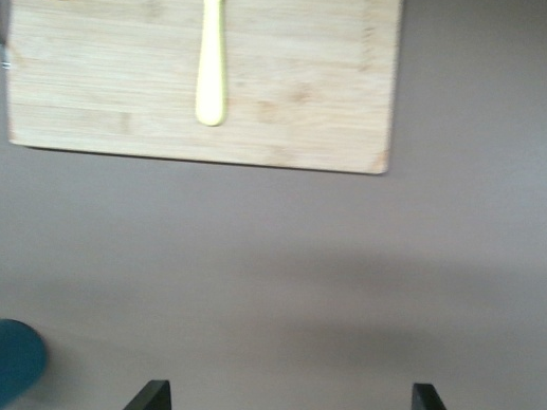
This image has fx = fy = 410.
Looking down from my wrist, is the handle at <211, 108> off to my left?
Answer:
Yes
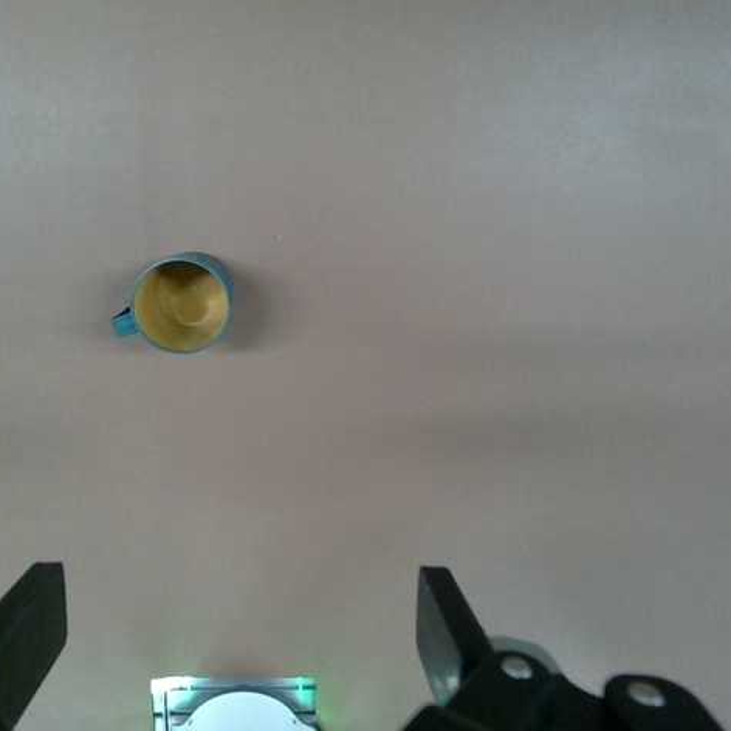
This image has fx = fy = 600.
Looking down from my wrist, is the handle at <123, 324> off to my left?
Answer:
Yes
